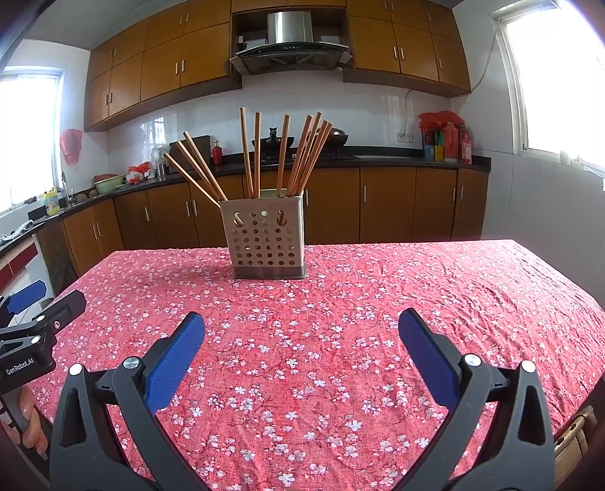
[request] Moving the wooden handle located at column 207, row 169 toward the floral cloth located at column 303, row 389: up or down, as seen in the picture?
[reply] Down.
[request] Which way does the floral cloth located at column 303, row 389 have to go in the picture to reach the utensil holder located at column 263, row 229? Up or down?
[reply] Up.
[request] From the camera's view, to reach the wooden handle located at column 207, row 169, which way must the floral cloth located at column 303, row 389 travel horizontally?
[reply] Left.
[request] The wooden handle located at column 207, row 169 is the target. Does the floral cloth located at column 303, row 389 need to go farther from the camera or closer to it to reach it? Answer with one word.
[reply] Farther.
[request] Please say whether the utensil holder located at column 263, row 229 is too wide for gripper fingers that open to 8 cm. True or false?
[reply] True.
[request] To get the utensil holder located at column 263, row 229 over to the floral cloth located at column 303, row 389, would it have to move closer to the camera or farther from the camera?
[reply] Closer.
